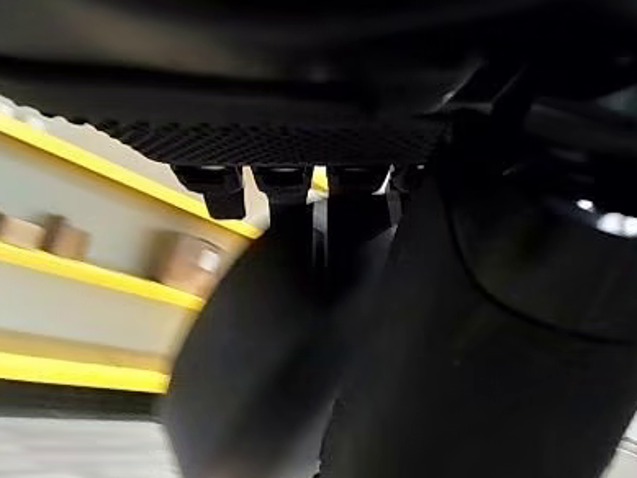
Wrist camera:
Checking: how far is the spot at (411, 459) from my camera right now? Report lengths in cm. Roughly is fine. 8
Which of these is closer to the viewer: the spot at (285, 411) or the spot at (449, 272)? spot at (449, 272)
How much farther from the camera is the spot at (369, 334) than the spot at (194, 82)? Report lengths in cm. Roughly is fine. 2
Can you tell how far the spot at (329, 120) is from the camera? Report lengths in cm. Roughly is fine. 7
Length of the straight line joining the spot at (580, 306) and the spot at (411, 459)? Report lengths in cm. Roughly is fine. 4
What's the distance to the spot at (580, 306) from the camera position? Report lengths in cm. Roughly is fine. 6
